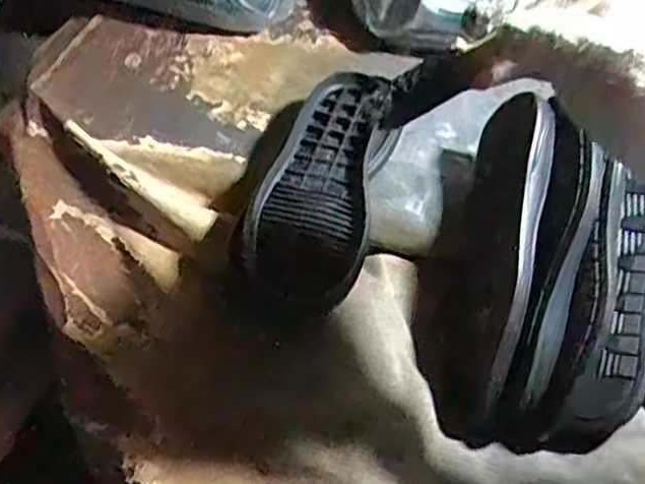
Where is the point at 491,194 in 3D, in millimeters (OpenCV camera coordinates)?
(147, -41, 617)

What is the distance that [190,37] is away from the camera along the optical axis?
0.83 meters

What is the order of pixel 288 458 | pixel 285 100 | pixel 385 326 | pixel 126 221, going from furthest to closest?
pixel 285 100
pixel 126 221
pixel 385 326
pixel 288 458

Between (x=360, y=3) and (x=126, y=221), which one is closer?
(x=126, y=221)

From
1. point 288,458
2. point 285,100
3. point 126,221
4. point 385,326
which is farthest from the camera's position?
point 285,100

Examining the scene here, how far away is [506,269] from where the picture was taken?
629 mm

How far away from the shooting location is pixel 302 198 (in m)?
0.62

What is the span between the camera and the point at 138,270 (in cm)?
63.2

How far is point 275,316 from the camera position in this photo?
1.838 ft

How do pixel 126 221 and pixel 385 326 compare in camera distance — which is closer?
pixel 385 326

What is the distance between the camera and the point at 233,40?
834 mm

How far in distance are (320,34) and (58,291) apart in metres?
0.46

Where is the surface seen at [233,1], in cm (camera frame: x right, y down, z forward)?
(-10.3, -27.6, 79.3)

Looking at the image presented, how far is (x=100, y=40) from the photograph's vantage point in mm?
812

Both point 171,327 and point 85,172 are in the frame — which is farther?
point 85,172

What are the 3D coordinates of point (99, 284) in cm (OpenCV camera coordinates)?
(-20.7, 3.9, 63.5)

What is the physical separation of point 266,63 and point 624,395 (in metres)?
0.52

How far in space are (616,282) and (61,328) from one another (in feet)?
1.57

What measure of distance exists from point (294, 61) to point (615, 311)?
1.488 ft

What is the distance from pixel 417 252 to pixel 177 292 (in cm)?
22.9

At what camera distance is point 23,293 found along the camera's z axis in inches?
31.82

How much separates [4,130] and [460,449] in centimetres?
55.5

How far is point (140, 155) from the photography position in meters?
0.69
